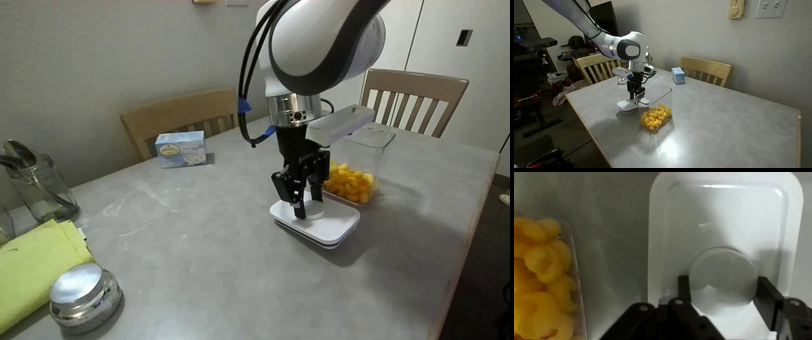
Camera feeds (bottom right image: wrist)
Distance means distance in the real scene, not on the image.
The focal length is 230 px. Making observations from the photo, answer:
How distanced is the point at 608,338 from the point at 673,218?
0.094 m

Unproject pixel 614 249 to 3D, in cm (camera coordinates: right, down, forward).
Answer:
(-4.5, -0.6, 21.9)

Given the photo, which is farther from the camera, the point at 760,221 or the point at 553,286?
the point at 553,286

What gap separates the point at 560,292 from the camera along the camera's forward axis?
18.8 cm

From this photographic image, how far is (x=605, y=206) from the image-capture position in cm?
21.7

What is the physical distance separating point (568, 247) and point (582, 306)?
57mm

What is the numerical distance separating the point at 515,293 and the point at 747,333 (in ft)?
0.594

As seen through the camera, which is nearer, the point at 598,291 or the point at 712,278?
the point at 712,278

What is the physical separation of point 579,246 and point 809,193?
0.218 m

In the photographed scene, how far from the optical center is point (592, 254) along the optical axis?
8.70 inches

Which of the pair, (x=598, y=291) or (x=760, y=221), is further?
(x=598, y=291)

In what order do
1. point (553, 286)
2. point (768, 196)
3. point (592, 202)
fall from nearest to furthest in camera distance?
point (768, 196) → point (553, 286) → point (592, 202)

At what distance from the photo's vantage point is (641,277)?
218 millimetres

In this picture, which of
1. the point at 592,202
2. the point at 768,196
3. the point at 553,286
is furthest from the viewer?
the point at 592,202

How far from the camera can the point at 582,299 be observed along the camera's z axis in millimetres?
224

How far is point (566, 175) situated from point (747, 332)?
213 mm

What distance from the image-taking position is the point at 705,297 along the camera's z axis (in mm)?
163

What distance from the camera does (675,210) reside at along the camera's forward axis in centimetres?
16.0

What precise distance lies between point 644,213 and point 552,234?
7.8 cm

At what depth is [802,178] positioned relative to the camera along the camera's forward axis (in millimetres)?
200

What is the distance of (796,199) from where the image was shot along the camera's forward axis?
15.6cm

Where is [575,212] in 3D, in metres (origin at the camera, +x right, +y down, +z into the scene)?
(-0.080, -0.040, 0.220)

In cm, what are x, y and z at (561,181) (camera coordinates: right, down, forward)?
(-9.2, -6.8, 21.9)
